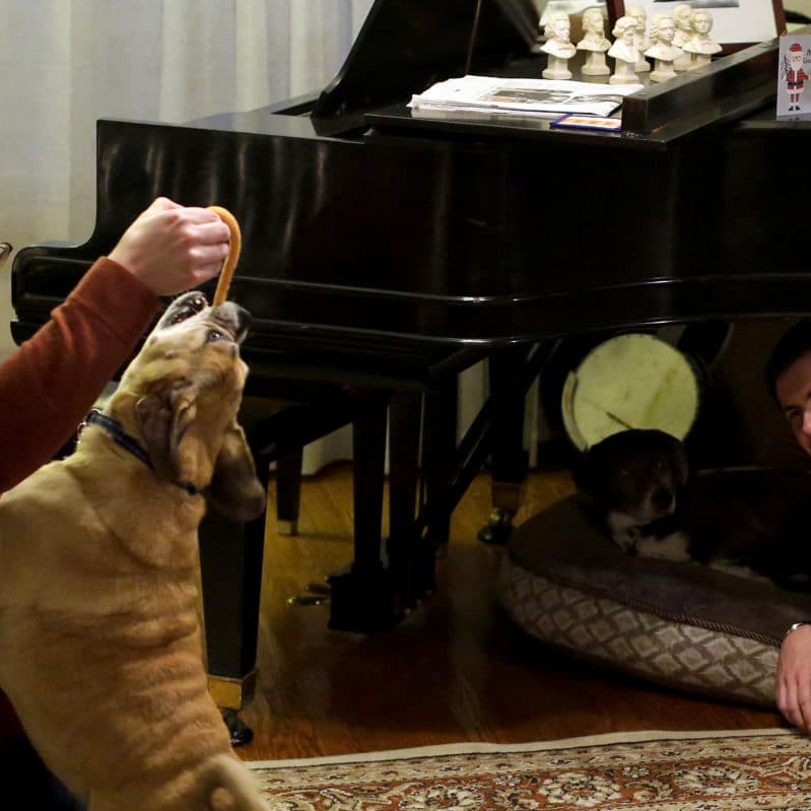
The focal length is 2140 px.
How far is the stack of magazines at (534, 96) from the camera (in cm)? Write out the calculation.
Edge pixels: (415, 95), (621, 105)
Physical size ≈ 28.7 cm
Size in the image = √((621 - 415)² + (105 - 95)²) = 206 px
Depth = focal length · physical size / size in the image = 2140 · 28.7 / 206 = 298.1 cm
